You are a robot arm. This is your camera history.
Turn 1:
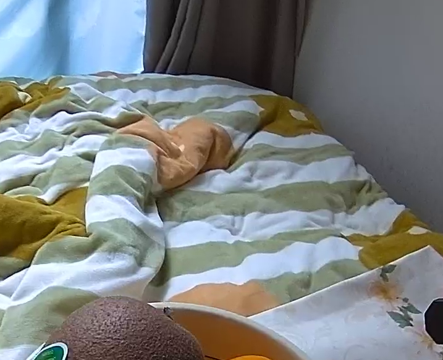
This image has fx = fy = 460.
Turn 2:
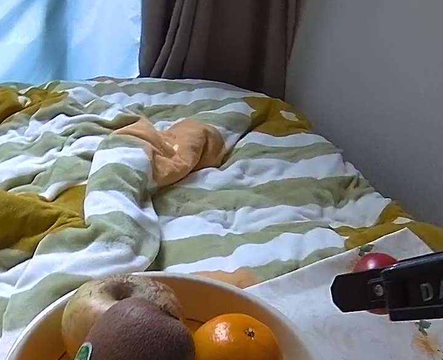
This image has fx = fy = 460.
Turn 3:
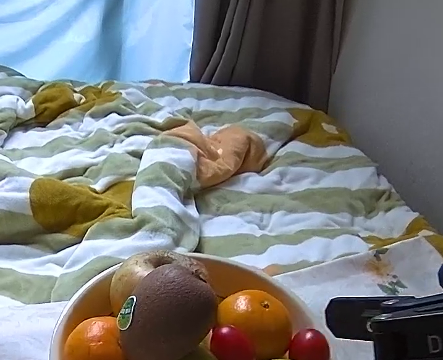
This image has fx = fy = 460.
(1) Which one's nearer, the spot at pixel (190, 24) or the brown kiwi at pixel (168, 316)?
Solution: The brown kiwi at pixel (168, 316).
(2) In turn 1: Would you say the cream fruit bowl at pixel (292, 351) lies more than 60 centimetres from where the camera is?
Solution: Nope.
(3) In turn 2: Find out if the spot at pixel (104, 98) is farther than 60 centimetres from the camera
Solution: Yep.
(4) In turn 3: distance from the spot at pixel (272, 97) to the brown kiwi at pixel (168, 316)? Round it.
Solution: ~114 centimetres.
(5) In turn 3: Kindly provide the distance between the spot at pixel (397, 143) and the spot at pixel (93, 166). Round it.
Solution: ~79 centimetres.
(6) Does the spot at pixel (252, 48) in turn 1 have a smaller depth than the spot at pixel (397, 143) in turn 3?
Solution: Nope.
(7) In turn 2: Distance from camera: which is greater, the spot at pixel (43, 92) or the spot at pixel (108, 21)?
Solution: The spot at pixel (108, 21).
